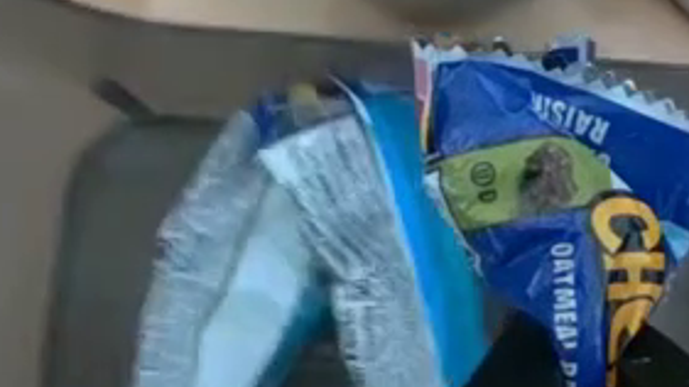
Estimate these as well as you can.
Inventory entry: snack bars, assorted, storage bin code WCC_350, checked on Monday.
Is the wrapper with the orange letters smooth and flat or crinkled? Crinkled
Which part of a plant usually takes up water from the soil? The roots
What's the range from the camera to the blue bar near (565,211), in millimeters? about 89mm
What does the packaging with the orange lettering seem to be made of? It seems to be made of thin, shiny plastic film.
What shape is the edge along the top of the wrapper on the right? Zigzag, like saw teeth
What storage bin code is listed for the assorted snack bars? WCC_350
